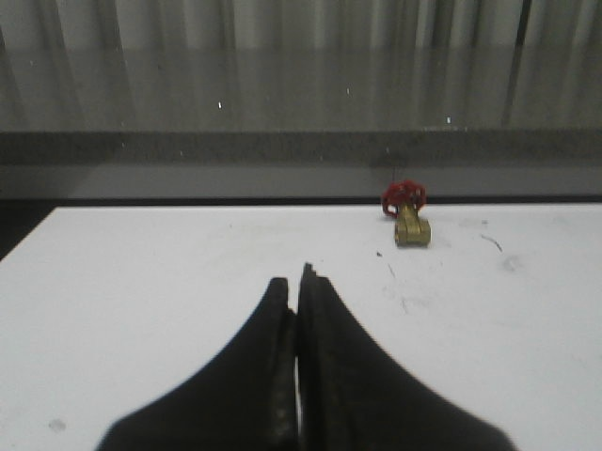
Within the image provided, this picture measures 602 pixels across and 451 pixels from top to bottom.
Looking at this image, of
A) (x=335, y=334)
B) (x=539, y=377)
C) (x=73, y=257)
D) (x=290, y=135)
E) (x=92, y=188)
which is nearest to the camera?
(x=335, y=334)

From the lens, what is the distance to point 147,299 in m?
0.412

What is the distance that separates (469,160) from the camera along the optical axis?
1.807ft

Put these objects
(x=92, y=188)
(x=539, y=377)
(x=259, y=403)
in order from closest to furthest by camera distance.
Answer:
(x=259, y=403) < (x=539, y=377) < (x=92, y=188)

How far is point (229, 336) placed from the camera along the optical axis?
0.370 meters

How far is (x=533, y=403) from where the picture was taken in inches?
12.13

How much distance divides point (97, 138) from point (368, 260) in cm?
34.3

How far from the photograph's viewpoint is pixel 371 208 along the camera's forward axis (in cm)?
56.9

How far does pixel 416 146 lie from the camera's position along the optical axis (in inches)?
21.39

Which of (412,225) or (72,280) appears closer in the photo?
(72,280)

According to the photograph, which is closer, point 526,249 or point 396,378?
point 396,378

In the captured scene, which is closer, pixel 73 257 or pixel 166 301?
pixel 166 301

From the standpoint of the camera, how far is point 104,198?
585 mm

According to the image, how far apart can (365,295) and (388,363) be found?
342 mm

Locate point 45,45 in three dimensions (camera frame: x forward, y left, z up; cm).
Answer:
(107.0, 58.9, 36.6)

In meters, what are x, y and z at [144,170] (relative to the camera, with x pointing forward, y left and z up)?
(0.566, 0.192, 0.042)

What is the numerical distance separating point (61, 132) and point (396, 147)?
39.1 centimetres

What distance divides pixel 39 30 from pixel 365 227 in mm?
939

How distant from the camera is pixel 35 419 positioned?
300 millimetres

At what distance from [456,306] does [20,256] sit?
43.1 centimetres

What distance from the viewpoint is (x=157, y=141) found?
0.545 metres

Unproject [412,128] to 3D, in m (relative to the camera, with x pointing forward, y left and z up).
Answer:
(0.538, -0.129, 0.089)

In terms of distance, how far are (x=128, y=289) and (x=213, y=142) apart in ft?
0.659
